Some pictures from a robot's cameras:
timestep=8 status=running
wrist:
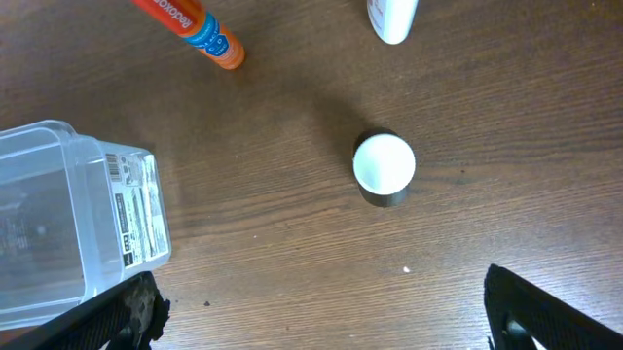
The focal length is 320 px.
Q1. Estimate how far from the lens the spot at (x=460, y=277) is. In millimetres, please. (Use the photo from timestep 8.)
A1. Depth: 250 mm.

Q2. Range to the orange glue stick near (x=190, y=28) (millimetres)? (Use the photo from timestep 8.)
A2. Estimated at 211 mm.

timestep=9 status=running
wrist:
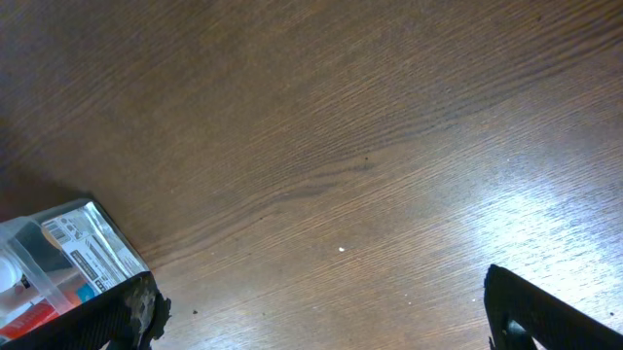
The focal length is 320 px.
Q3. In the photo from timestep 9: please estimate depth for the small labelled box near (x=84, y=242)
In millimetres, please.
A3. Estimated at 289 mm.

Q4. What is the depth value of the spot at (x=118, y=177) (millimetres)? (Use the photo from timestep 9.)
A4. About 316 mm from the camera.

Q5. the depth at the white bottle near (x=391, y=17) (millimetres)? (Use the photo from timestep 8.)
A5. The depth is 217 mm.

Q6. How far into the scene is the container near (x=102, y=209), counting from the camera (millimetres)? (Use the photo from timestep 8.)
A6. Approximately 219 mm.

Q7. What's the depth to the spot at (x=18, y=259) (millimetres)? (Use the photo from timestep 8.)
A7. That's 335 mm.

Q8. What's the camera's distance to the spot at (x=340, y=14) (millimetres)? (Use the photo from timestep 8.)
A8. 269 mm.

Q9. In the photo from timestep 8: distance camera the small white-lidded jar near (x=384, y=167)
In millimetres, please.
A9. 153 mm, roughly.

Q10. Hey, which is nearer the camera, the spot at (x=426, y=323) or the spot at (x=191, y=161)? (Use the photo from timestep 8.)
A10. Going with the spot at (x=426, y=323).

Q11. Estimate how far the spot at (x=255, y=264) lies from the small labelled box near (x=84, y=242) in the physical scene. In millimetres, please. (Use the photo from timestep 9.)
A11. Looks like 159 mm.

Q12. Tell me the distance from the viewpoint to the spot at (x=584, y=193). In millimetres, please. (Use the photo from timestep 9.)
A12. Close to 259 mm.

